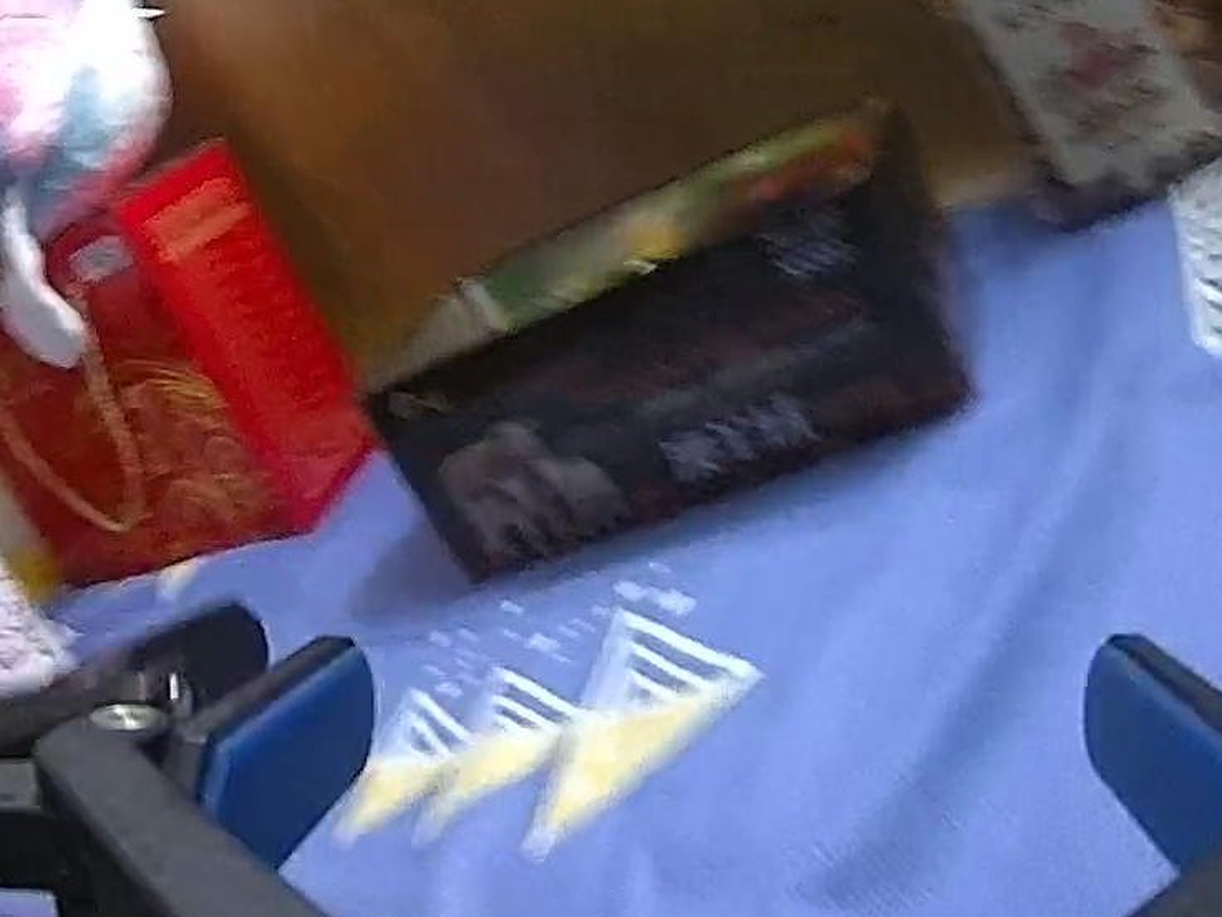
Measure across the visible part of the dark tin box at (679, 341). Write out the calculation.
Physical span ≈ 20.7 cm
Endpoints: (388, 450), (942, 244)
Span in the image = sqrt((942 - 388)^2 + (450 - 244)^2) = 591 px
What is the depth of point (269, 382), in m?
0.616
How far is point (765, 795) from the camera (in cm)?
27.4
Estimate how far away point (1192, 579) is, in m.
0.257
